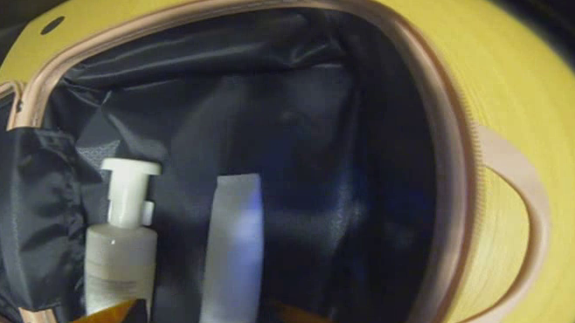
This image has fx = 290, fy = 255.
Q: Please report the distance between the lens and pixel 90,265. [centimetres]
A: 11.6 centimetres
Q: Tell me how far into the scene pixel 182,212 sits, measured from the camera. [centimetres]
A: 15.1 centimetres
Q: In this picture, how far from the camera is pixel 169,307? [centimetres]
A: 13.8 centimetres
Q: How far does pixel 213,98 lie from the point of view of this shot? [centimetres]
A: 16.1 centimetres
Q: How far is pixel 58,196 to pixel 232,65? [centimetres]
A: 14.9 centimetres
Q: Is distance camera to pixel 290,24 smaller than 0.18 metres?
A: yes
